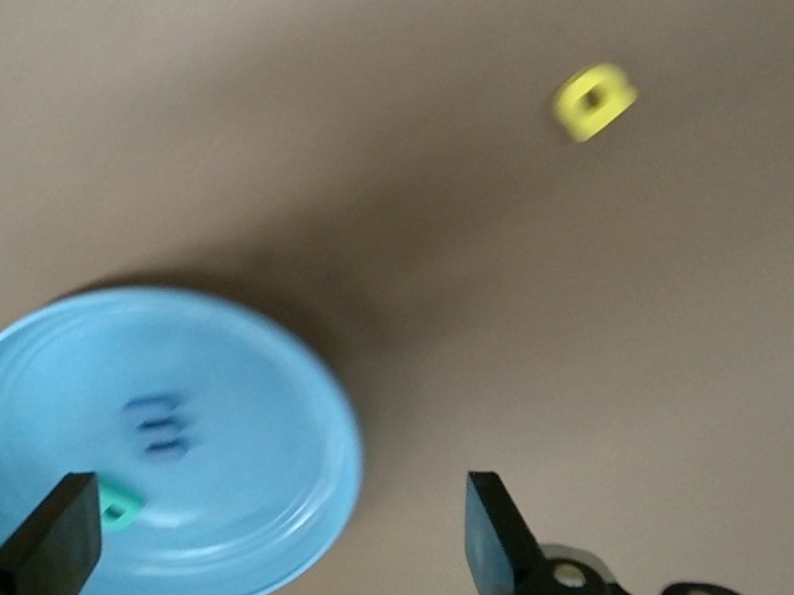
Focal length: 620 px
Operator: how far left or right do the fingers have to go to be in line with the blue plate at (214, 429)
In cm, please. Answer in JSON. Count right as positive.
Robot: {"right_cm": -4.4}
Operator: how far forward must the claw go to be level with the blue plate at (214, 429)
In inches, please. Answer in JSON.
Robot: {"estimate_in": 5.5}
